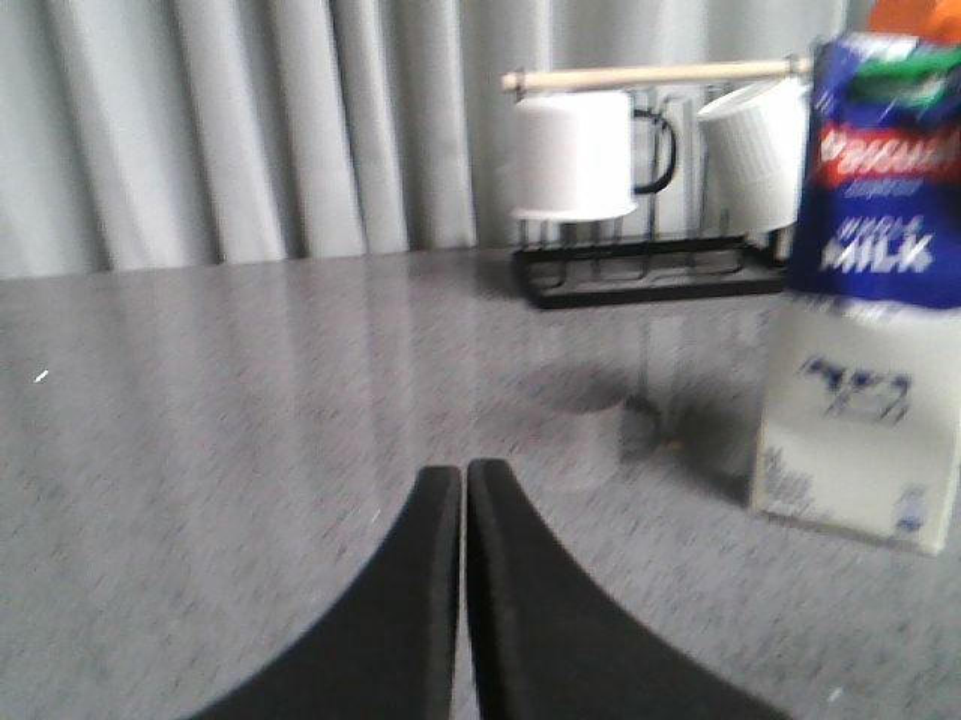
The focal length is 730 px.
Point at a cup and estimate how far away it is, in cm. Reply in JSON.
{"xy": [575, 135], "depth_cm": 52.0}
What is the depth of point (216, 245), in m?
0.750
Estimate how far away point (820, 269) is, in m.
0.276
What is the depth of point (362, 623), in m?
0.071
